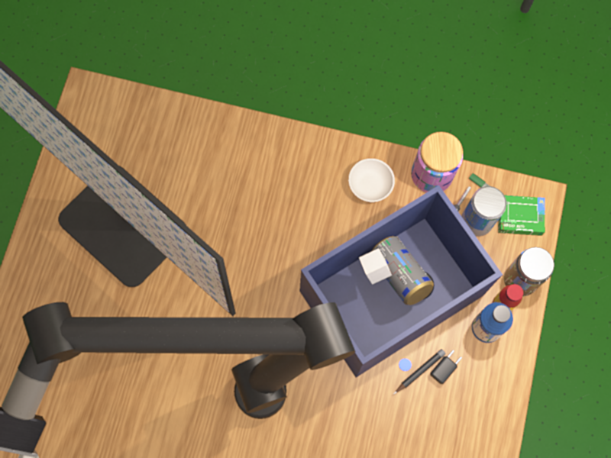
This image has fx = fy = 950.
- What's the camera's distance to the spot at pixel (547,419) in feet? Just the number.
= 8.2
- What's the camera's distance to the bottle at (509,296) in feet? Just the number.
= 5.8
- What's the camera's distance to the spot at pixel (486,338) in feet? Just the number.
= 5.9
